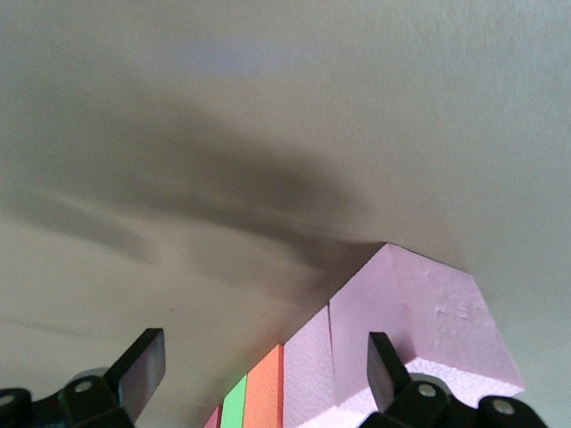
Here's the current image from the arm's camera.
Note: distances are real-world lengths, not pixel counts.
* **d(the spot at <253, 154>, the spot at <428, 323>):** 10 centimeters
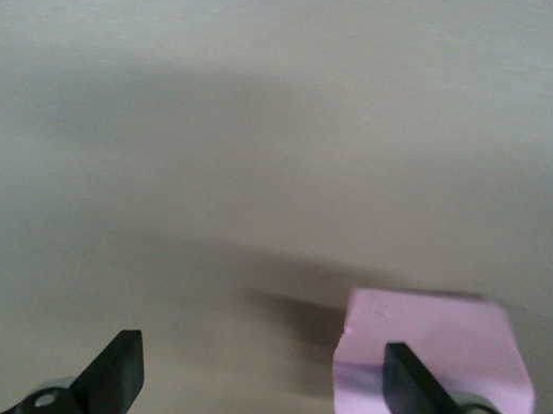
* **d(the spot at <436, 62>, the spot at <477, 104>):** 2 centimeters
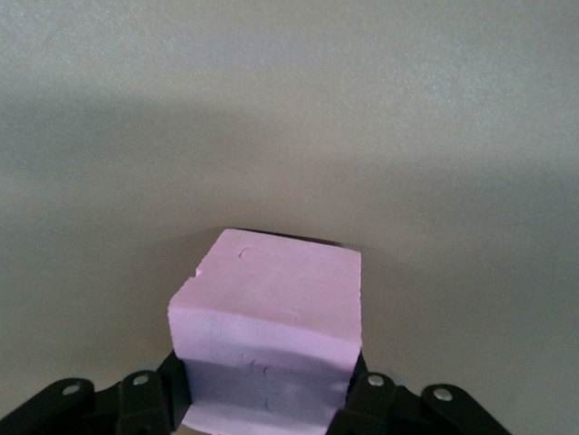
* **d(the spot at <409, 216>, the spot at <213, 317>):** 10 centimeters
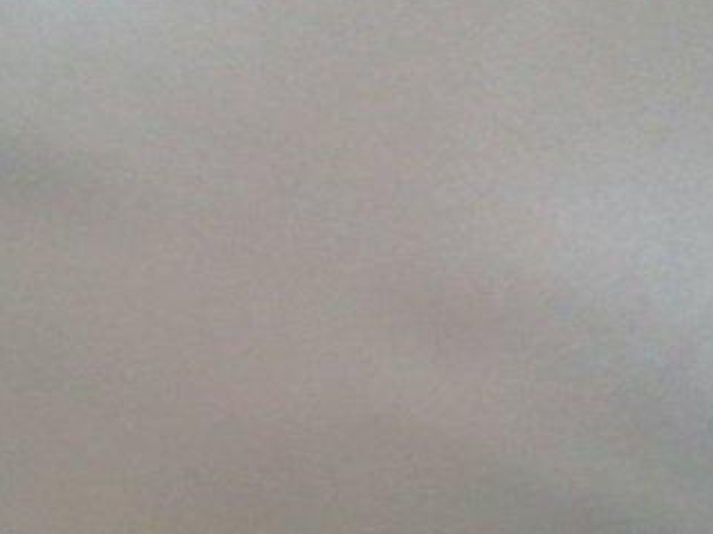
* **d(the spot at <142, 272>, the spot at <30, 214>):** 6 centimeters
